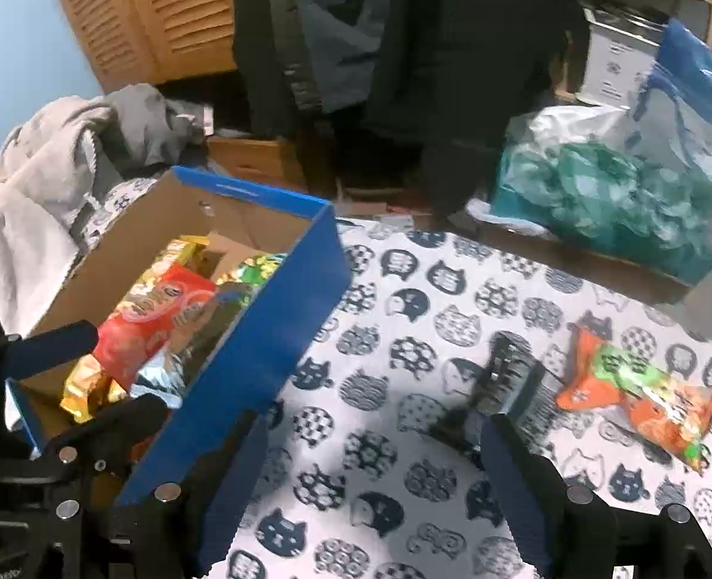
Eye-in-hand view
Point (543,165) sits 0.437 metres from the camera.
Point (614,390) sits 0.233 metres from the camera.
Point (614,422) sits 0.252 metres from the camera.
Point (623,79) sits 0.445 metres from the camera.
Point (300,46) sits 0.494 metres from the camera.
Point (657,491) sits 0.212 metres from the camera.
